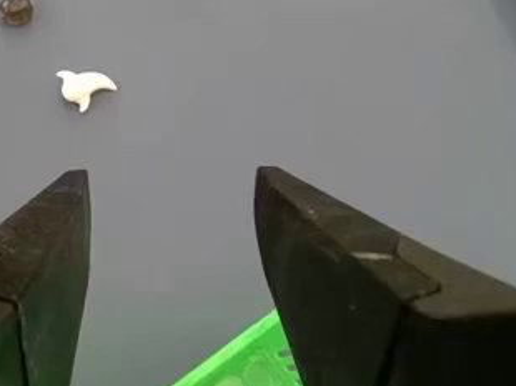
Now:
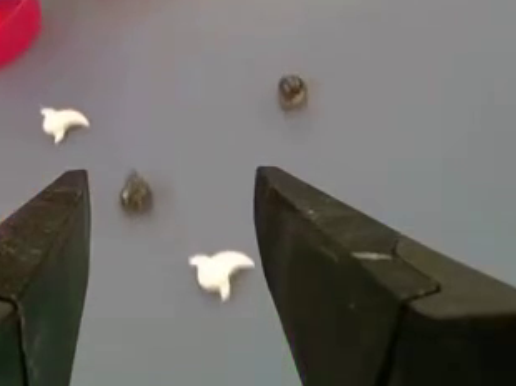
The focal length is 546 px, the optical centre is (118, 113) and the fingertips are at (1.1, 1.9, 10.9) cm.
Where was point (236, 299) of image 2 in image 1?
[94, 112]
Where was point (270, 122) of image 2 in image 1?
out of view
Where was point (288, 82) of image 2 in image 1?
out of view
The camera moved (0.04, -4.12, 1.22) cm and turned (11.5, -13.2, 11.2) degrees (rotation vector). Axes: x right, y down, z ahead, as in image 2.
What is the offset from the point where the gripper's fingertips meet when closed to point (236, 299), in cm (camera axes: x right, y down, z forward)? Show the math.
Same point in image 1: (94, 112)
Lens distortion: small
Without the rotation = (94, 112) rotated by (-11.5, 13.2, -11.2) degrees = (233, 216)
Parallax in y = 216 − 299 = -83 px
Pixels from centre = 216 − 113 = 103 px
Depth = (focal length × move down − pixels from centre × move ahead) / parallax = (546 × (-4.12) − 103 × 1.22) / (-83) = (-2249.52 − 125.66) / (-83) = -2375.18 / (-83) = 28.6 cm
Right of the camera = (x − centre x) × depth / focal length = (236 − 118) × 28.6 / 546 = 6.2 cm
Down from the camera = (y − centre y) × depth / focal length = (299 − 113) × 28.6 / 546 = 9.7 cm
From the fingertips = (right, down, depth) − fingertips = (6.2, 9.7, 28.6) − (1.1, 1.9, 10.9) = (5.1, 7.8, 17.7) cm
Between the fingers? no
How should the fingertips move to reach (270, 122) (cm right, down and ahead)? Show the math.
Same point in image 1: out of view, so can't triangulate
Estimated depth ≈ 34.7 cm
Right of the camera = (x − centre x) × depth / focal length = (270 − 118) × 34.7 / 546 = 9.7 cm
Down from the camera = (y − centre y) × depth / focal length = (122 − 113) × 34.7 / 546 = 0.6 cm
From the fingertips = (right, down, depth) − fingertips = (9.7, 0.6, 34.7) − (1.1, 1.9, 10.9) = (8.6, -1.3, 23.8) cm
Between the fingers? no
